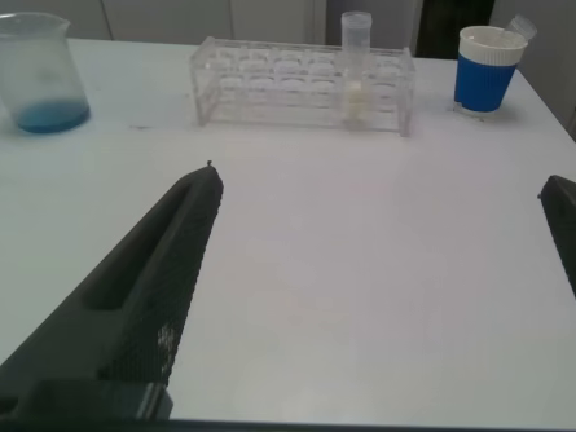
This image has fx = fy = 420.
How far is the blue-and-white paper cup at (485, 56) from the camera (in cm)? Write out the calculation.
Real size ≈ 10.3 cm
Opposite edges: (463, 107), (498, 27)
Size in the image = √((498 - 463)² + (107 - 27)²) = 87 px
Distance = focal length · real size / size in the image = 420 · 10.3 / 87 = 49.7 cm
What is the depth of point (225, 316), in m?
0.29
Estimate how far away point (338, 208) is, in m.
0.38
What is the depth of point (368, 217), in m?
0.37
